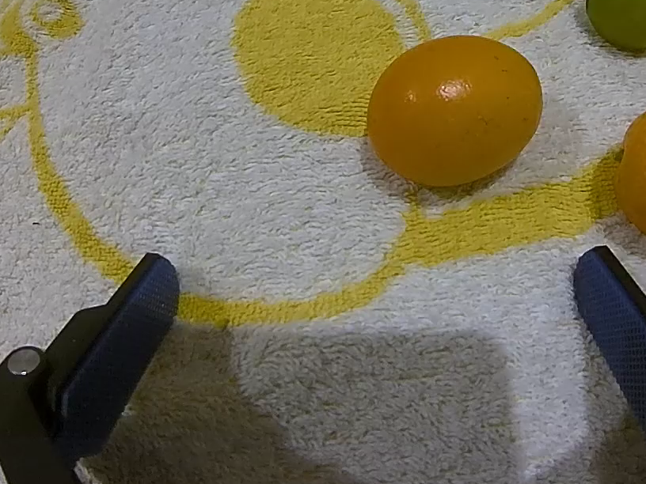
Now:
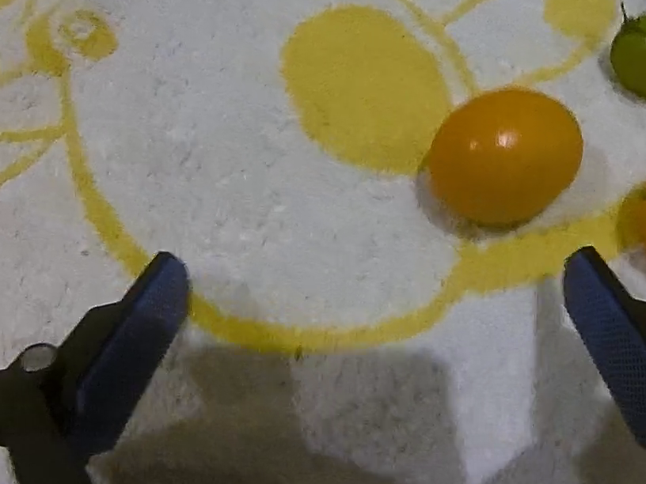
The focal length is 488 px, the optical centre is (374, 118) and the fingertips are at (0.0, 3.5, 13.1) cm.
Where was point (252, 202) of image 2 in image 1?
[191, 169]
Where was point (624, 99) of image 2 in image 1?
[602, 53]
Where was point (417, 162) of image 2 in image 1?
[365, 124]
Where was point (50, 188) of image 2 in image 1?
[11, 164]
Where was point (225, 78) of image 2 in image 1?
[177, 49]
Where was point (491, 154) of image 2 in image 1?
[433, 106]
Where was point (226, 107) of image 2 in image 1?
[175, 77]
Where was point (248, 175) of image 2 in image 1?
[189, 142]
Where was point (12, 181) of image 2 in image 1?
out of view
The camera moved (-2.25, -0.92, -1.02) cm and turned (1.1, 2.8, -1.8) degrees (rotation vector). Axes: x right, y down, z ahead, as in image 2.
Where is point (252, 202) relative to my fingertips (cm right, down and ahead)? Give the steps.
Same point in image 1: (191, 169)
Lens distortion: small
With the camera's turn undone = (191, 169) rotated by (-1.1, -2.8, 1.8) degrees = (161, 173)
Shift in x = 161 - 252 = -91 px
Pixels from centre = 161 - 374 = -213 px
Depth = (focal length * move right - pixels from centre * move ahead) / shift = (488 * (-2.25) - (-213) * (-1.02)) / (-91) = (-1098 - 217.26) / (-91) = -1315.26 / (-91) = 14.5 cm
Right of the camera = (x - centre x) * depth / focal length = (252 - 374) * 14.5 / 488 = -3.6 cm
Down from the camera = (y - centre y) * depth / focal length = (202 - 118) * 14.5 / 488 = 2.5 cm
From the fingertips = (right, down, depth) - fingertips = (-3.6, 2.5, 14.5) - (0.0, 3.5, 13.1) = (-3.6, -1.0, 1.4) cm
If I closed now, would that point be between the fingertips? no
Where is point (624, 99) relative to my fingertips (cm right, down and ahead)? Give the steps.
Same point in image 1: (602, 53)
Lens distortion: too large to triangulate
Depth ≈ 16.3 cm
Right of the camera ≈ 9.2 cm
Down from the camera ≈ -0.7 cm
From the fingertips = (right, down, depth) - fingertips = (9.2, -0.7, 16.3) - (0.0, 3.5, 13.1) = (9.2, -4.2, 3.2) cm
If I closed now, would that point be between the fingertips? no
